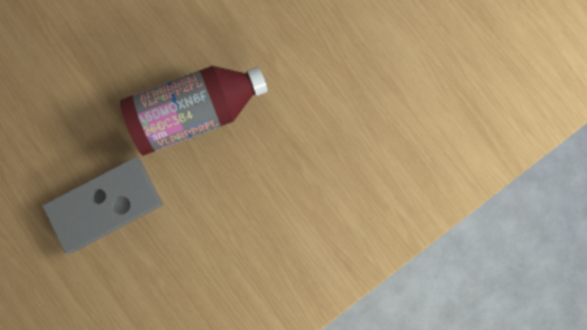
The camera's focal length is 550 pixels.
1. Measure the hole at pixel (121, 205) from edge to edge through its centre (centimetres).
2
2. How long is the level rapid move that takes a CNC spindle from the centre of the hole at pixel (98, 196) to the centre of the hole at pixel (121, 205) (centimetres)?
3
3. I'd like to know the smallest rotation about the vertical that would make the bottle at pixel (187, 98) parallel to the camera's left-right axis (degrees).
21
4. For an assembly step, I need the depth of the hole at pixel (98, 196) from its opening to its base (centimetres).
1
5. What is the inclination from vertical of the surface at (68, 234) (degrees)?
90
